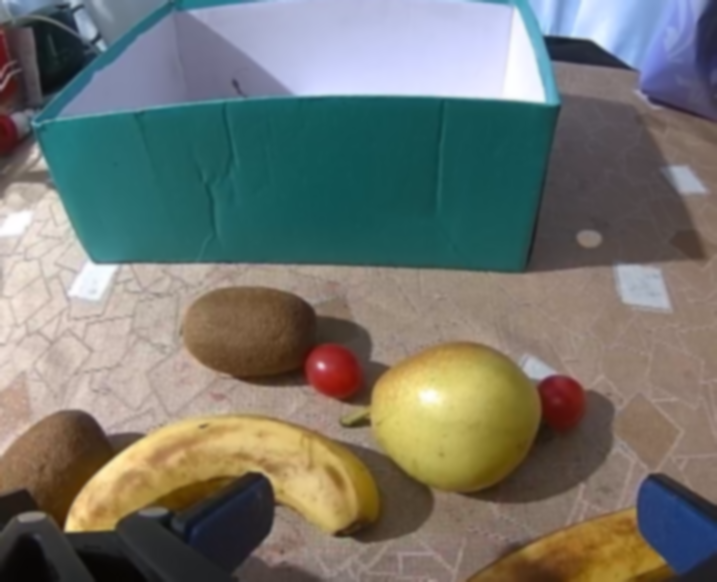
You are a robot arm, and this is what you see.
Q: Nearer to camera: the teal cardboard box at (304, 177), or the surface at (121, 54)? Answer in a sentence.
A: The teal cardboard box at (304, 177) is closer to the camera.
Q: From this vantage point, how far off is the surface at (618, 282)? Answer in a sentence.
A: I'd say 307 millimetres.
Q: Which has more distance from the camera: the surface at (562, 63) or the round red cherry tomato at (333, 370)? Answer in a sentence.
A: The surface at (562, 63) sits farther back.
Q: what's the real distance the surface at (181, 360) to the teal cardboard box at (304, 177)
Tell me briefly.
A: About 116 millimetres.
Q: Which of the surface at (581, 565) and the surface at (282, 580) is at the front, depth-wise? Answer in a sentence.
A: The surface at (581, 565) is closer.
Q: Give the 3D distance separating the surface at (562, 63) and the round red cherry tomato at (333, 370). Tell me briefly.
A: Looks like 447 millimetres.
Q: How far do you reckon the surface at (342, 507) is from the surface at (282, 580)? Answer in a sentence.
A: I get 43 millimetres.
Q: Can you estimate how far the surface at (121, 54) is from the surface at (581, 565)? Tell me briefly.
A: Estimated: 419 millimetres.
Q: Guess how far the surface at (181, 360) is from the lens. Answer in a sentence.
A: It's 290 millimetres away.
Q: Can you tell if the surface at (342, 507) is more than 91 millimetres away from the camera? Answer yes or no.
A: yes
